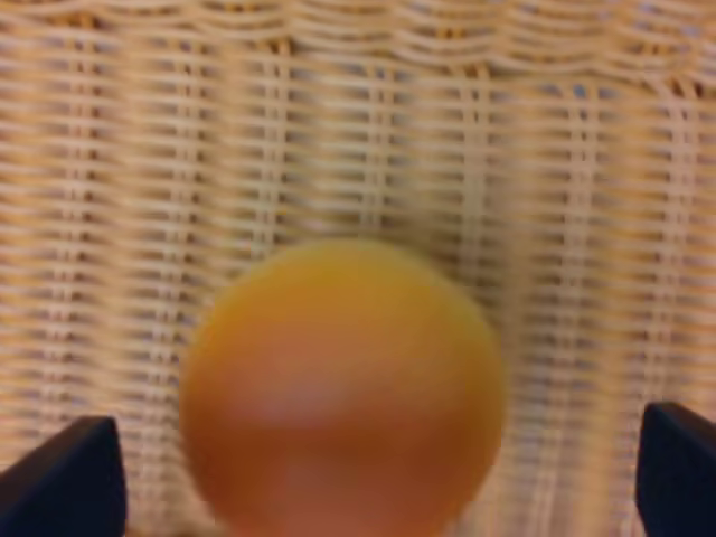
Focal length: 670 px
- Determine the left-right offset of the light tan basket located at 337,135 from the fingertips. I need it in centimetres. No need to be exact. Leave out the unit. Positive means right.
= -1
